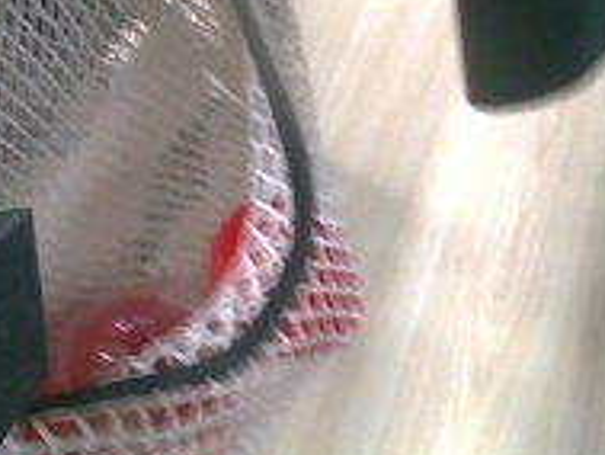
Q: Looking at this photo, what's the depth of the spot at [500, 33]? No need to be exact. Spell it out.
A: Seven centimetres
Q: Camera-to-spot at [484, 17] range? No need to be exact. Spell it out.
A: Seven centimetres
Q: If you measured from the camera, how much farther would the spot at [360, 177] be than the spot at [430, 350]? No need to be exact. Spell it out.
A: Six centimetres
Q: Tell me the distance from the viewpoint to the spot at [526, 94]. No need to be exact. Spell it out.
A: Seven centimetres
